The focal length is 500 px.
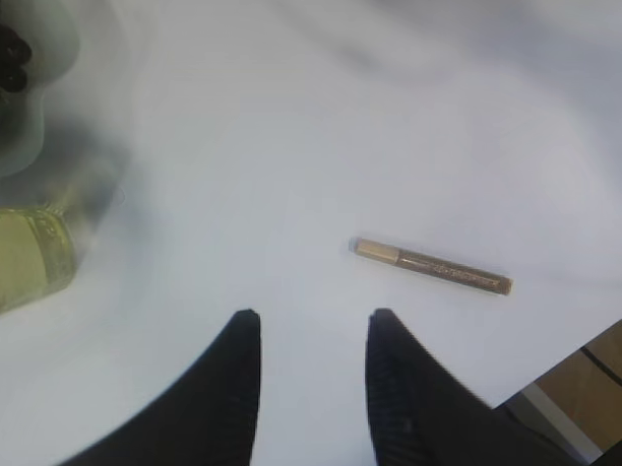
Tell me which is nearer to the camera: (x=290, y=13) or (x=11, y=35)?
(x=11, y=35)

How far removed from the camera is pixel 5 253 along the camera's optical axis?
0.253 metres

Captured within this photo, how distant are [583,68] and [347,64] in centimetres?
20.1

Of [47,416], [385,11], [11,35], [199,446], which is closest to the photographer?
[199,446]

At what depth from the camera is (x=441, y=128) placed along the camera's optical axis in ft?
1.303

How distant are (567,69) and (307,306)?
0.946ft

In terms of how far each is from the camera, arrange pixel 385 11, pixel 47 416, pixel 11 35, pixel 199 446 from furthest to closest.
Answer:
pixel 385 11 > pixel 47 416 > pixel 11 35 > pixel 199 446

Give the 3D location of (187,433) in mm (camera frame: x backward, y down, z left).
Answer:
(-71, 28, 17)

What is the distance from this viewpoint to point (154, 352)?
1.209ft

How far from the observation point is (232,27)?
371 millimetres

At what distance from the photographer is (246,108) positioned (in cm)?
37.4

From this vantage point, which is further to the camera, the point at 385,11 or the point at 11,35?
the point at 385,11

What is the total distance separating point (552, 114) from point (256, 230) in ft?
0.852

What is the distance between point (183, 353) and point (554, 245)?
0.306m

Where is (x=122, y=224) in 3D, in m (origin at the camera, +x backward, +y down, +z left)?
(-0.363, -0.006, 0.137)

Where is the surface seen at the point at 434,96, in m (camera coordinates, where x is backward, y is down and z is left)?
(-0.396, -0.108, -0.098)

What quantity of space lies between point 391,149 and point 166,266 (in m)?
0.194

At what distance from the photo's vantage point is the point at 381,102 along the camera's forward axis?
0.390m

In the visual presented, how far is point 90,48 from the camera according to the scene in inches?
14.03

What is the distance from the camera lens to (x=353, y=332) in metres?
0.391

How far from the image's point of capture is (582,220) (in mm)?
417

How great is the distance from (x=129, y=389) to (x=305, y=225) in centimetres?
17.4
